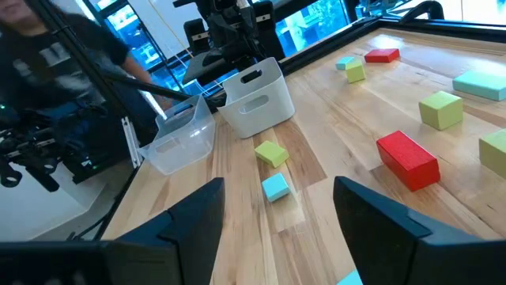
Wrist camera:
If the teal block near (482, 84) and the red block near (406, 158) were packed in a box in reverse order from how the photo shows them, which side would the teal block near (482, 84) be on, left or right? Left
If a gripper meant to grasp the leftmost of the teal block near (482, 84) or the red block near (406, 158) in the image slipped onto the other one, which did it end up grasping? The teal block
